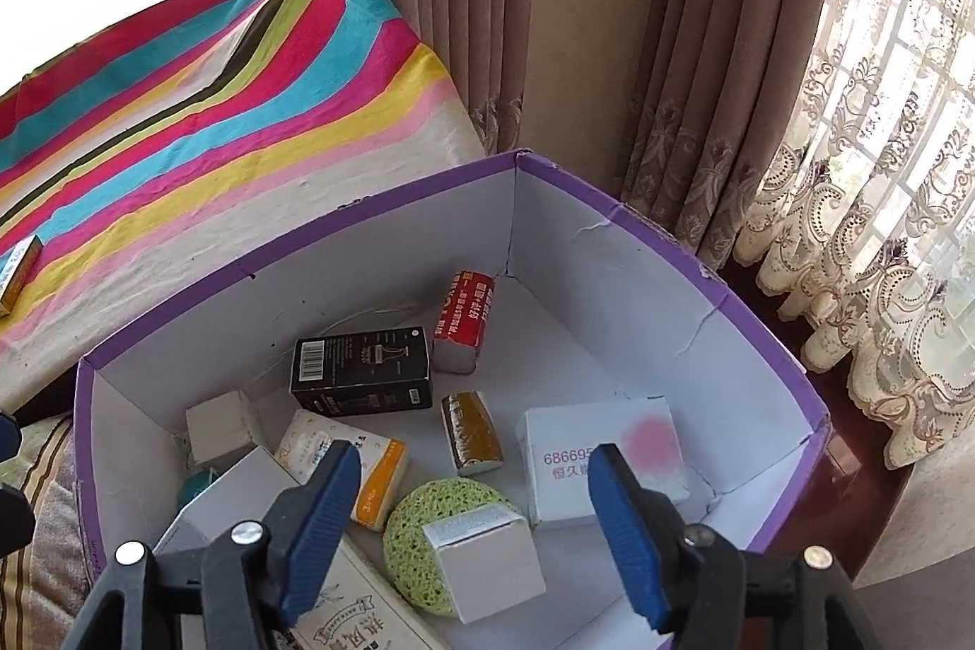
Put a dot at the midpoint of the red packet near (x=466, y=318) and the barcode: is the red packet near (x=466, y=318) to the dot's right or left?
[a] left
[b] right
[b]
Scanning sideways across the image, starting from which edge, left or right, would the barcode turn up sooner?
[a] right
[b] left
[b]
